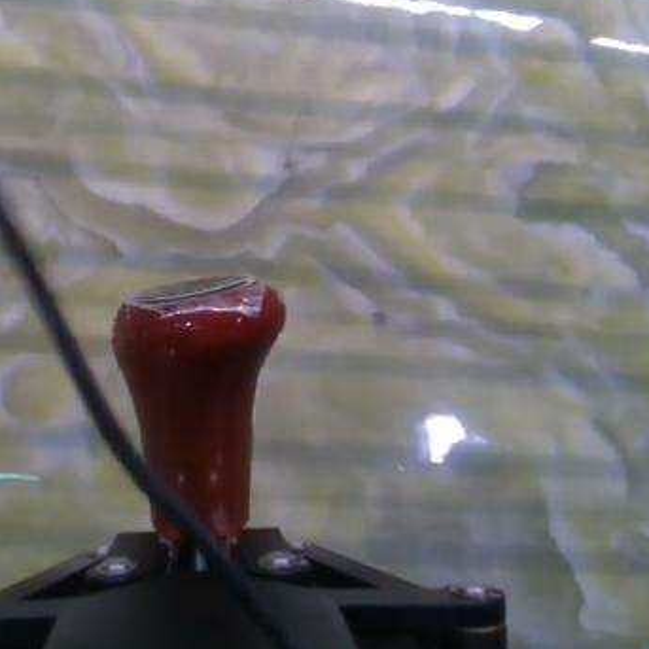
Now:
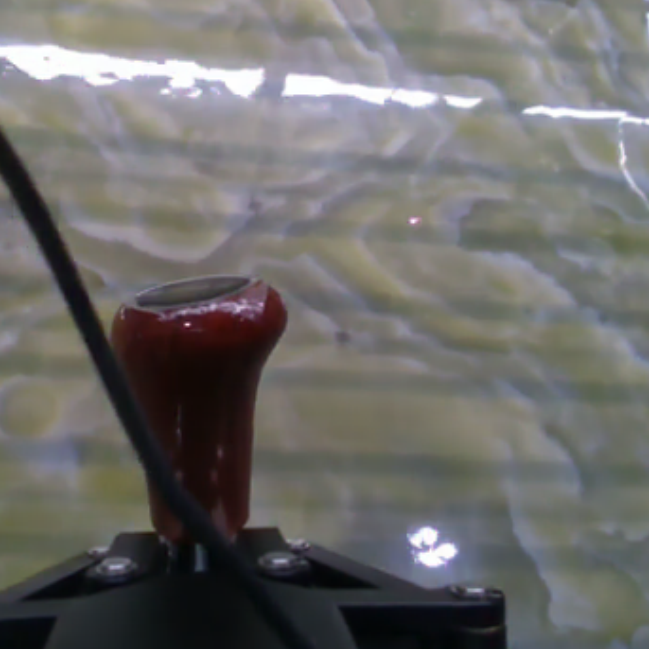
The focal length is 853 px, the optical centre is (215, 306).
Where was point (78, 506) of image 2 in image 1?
[90, 497]
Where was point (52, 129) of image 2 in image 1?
[64, 71]
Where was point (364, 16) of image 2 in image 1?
out of view
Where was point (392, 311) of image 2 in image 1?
[436, 289]
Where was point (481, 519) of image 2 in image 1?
[516, 518]
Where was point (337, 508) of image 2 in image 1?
[364, 504]
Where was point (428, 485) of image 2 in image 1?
[463, 482]
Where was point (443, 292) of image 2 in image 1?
[494, 269]
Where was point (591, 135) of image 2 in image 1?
out of view
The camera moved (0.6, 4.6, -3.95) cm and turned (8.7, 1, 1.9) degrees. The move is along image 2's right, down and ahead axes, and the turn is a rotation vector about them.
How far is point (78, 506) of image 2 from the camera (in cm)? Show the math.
In image 1: (90, 497)
Lens distortion: small
Corrected for the turn = (90, 497) rotated by (-8.7, -1, -1.9) degrees = (77, 644)
Disparity in y = 644 − 506 = 138 px
Pixels from centre = 644 − 306 = 338 px
Depth = (focal length × move down − pixels from centre × move ahead) / disparity = (853 × 4.6 − 338 × (-3.95)) / 138 = (3923.8 − (-1335.1)) / 138 = 5258.9 / 138 = 38.1 cm
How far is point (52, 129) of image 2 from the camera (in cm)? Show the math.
In image 1: (64, 71)
Lens distortion: small
Corrected for the turn = (64, 71) rotated by (-8.7, -1, -1.9) degrees = (48, 210)
Disparity in y = 210 − 129 = 81 px
Pixels from centre = 210 − 306 = -96 px
Depth = (focal length × move down − pixels from centre × move ahead) / disparity = (853 × 4.6 − (-96) × (-3.95)) / 81 = (3923.8 − 379.2) / 81 = 3544.6 / 81 = 43.8 cm
